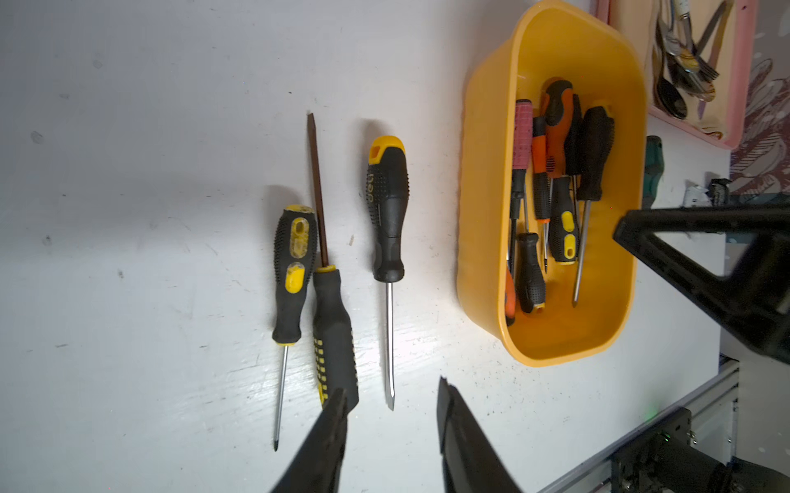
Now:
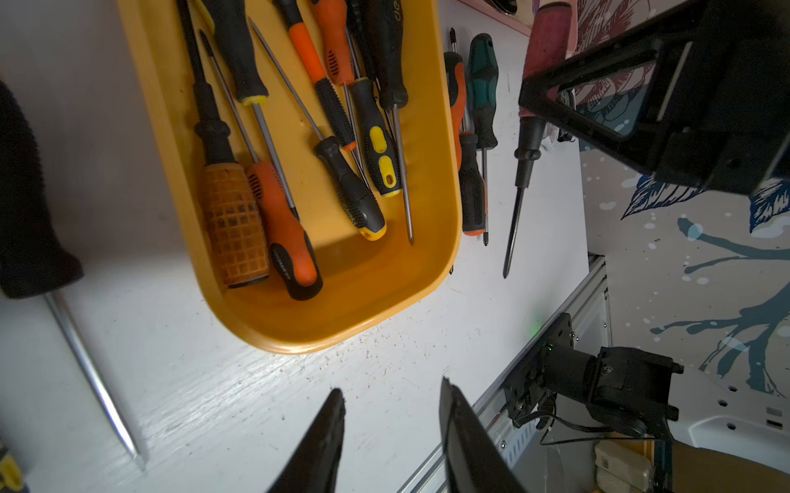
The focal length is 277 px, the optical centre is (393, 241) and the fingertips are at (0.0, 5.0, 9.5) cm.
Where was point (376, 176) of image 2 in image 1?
[559, 247]
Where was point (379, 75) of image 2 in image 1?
[581, 173]
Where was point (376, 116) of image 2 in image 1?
[570, 204]
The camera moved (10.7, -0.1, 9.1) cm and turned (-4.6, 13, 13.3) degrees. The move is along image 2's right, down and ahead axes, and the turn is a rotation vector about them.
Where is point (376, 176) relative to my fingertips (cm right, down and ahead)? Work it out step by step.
In image 1: (559, 247)
Lens distortion: small
Corrected for the turn = (559, 247) rotated by (4.6, -13, -13.3) degrees = (479, 197)
Disparity in x = 479 - 376 = 103 px
Pixels from centre = 479 - 393 = 86 px
Depth = (focal length × move right - pixels from centre × move ahead) / disparity = (277 × 10.7 - 86 × 9.1) / 103 = (2963.9 - 782.6) / 103 = 2181.3 / 103 = 21.2 cm
Right of the camera ≈ -1.3 cm
Down from the camera ≈ -4.7 cm
Offset = (right, down, depth) - fingertips = (-1.3, -4.7, 21.2) - (0.0, 5.0, 9.5) = (-1.3, -9.7, 11.7) cm
Would the fingertips close on that exact spot? no
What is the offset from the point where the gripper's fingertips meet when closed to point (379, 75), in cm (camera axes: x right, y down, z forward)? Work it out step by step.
In image 1: (581, 173)
Lens distortion: small
Corrected for the turn = (581, 173) rotated by (4.6, -13, -13.3) degrees = (484, 126)
Disparity in x = 484 - 379 = 105 px
Pixels from centre = 484 - 393 = 91 px
Depth = (focal length × move right - pixels from centre × move ahead) / disparity = (277 × 10.7 - 91 × 9.1) / 105 = (2963.9 - 828.1) / 105 = 2135.8 / 105 = 20.3 cm
Right of the camera ≈ -1.0 cm
Down from the camera ≈ -11.4 cm
Offset = (right, down, depth) - fingertips = (-1.0, -11.4, 20.3) - (0.0, 5.0, 9.5) = (-1.0, -16.4, 10.8) cm
Would the fingertips close on that exact spot? no
